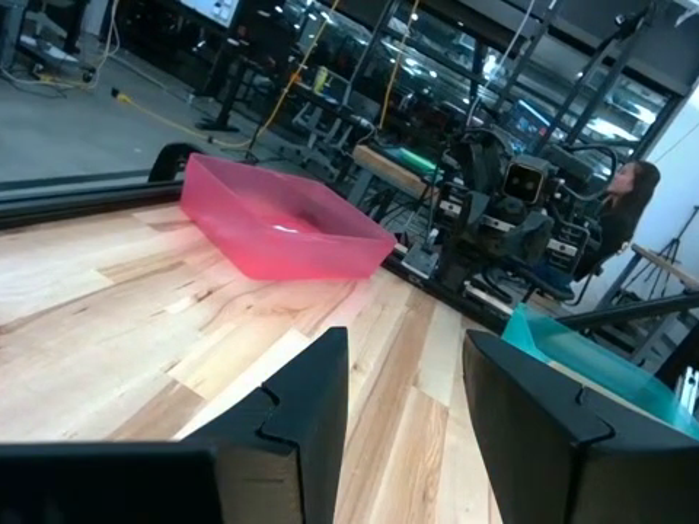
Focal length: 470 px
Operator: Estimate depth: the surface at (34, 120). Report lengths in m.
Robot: About 2.71 metres.
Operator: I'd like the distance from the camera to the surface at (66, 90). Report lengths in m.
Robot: About 3.41 metres.
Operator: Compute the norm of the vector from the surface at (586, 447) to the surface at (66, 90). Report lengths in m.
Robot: About 4.13 metres.
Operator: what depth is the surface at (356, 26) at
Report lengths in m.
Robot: About 3.93 metres.
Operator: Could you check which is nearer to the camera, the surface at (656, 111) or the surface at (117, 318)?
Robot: The surface at (117, 318).
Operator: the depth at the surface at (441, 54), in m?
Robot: About 4.14 metres.
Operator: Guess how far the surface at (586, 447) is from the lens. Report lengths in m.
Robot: About 0.06 metres.
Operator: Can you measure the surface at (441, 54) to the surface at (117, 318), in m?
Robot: About 4.33 metres.
